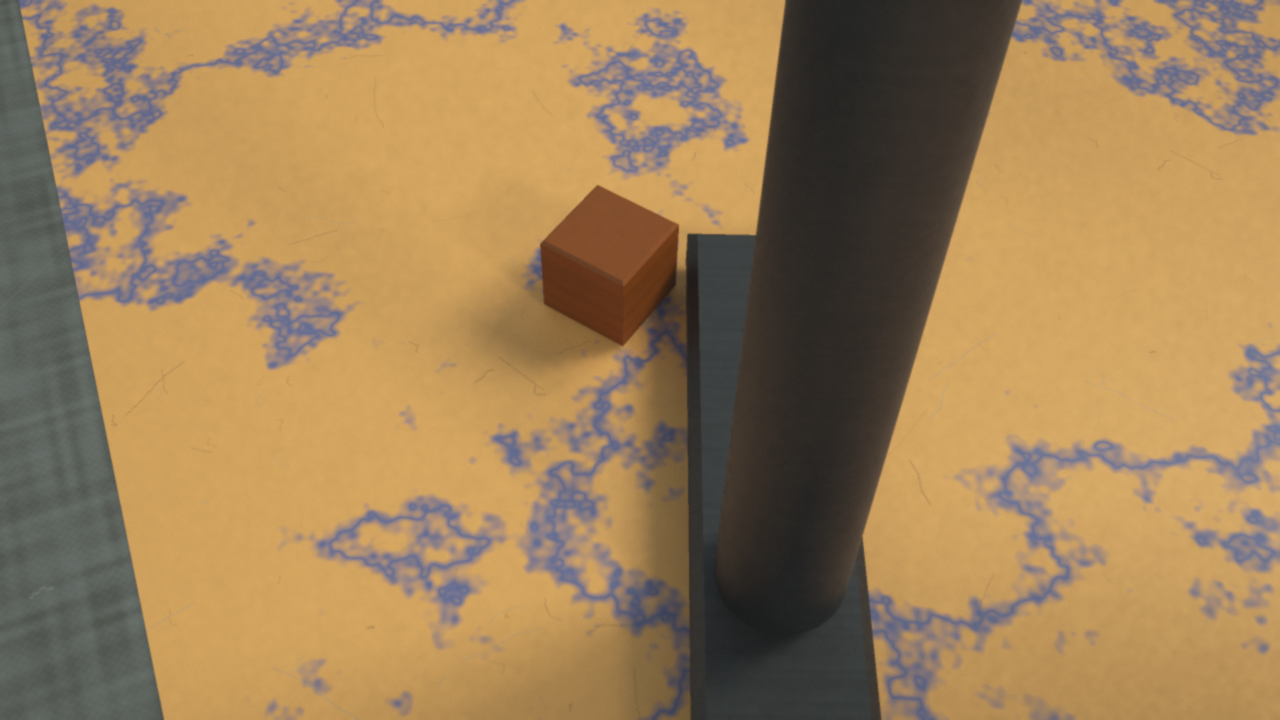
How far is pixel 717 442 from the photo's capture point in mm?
239

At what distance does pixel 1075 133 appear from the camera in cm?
30.8

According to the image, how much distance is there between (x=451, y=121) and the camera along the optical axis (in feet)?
1.008

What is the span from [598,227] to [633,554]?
0.066 metres

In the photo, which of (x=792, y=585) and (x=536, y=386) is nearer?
(x=792, y=585)

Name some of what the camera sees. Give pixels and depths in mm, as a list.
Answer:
- block (609,264): 254 mm

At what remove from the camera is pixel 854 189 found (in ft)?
0.444

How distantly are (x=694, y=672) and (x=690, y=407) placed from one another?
0.173ft

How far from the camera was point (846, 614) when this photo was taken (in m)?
0.218

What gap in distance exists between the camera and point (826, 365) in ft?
0.520

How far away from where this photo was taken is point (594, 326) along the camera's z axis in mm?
267

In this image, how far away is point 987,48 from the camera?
0.404 ft

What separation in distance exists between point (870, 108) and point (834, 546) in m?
0.086

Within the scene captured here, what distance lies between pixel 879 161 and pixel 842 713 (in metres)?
0.107

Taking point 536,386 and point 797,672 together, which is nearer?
point 797,672

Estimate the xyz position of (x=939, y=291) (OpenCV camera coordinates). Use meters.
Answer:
(0.063, -0.014, 0.278)

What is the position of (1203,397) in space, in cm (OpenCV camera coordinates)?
(11.2, 0.7, 26.2)

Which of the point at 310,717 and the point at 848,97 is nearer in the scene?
the point at 848,97
